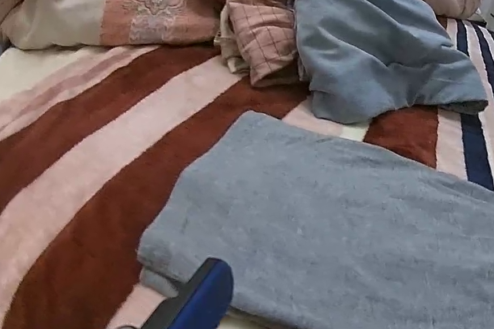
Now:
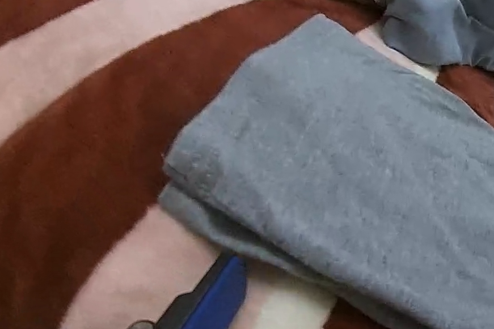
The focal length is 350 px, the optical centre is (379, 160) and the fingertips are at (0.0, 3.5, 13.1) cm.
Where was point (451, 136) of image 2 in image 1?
[369, 184]
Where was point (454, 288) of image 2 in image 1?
[361, 311]
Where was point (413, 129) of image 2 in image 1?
[328, 189]
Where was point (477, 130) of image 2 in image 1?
[401, 171]
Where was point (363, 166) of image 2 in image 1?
[276, 232]
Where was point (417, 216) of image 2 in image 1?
[326, 260]
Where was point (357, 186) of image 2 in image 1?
[271, 248]
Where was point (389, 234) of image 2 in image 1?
[298, 279]
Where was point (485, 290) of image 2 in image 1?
[399, 309]
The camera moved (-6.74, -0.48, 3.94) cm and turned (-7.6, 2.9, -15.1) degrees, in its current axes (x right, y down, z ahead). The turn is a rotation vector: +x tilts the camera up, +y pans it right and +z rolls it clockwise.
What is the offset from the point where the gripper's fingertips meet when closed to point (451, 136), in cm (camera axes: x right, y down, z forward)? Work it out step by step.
Same point in image 1: (369, 184)
Lens distortion: small
Corrected for the turn = (369, 184) rotated by (7.6, -2.9, 15.1) degrees = (352, 132)
Disparity in x = 352 - 451 = -99 px
Pixels from centre = 352 - 379 = -27 px
Depth = (focal length × move right - pixels from centre × move ahead) / disparity = (350 × (-6.74) - (-27) × 3.94) / (-99) = (-2359 - (-106.38)) / (-99) = -2252.62 / (-99) = 22.8 cm
Right of the camera = (x - centre x) × depth / focal length = (451 - 379) × 22.8 / 350 = 4.7 cm
Down from the camera = (y - centre y) × depth / focal length = (136 - 160) × 22.8 / 350 = -1.6 cm
Offset = (right, down, depth) - fingertips = (4.7, -1.6, 22.8) - (0.0, 3.5, 13.1) = (4.7, -5.1, 9.7) cm
Between the fingers? no
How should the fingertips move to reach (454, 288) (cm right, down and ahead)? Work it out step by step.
Same point in image 1: (361, 311)
Lens distortion: noticeable, but triangulation still works here
Corrected for the turn = (361, 311) rotated by (7.6, -2.9, 15.1) degrees = (313, 248)
Disparity in x = 313 - 454 = -141 px
Pixels from centre = 313 - 379 = -66 px
Depth = (focal length × move right - pixels from centre × move ahead) / disparity = (350 × (-6.74) - (-66) × 3.94) / (-141) = (-2359 - (-260.04)) / (-141) = -2098.96 / (-141) = 14.9 cm
Right of the camera ≈ 3.4 cm
Down from the camera ≈ 5.9 cm
Offset = (right, down, depth) - fingertips = (3.4, 5.9, 14.9) - (0.0, 3.5, 13.1) = (3.4, 2.4, 1.8) cm
Between the fingers? no
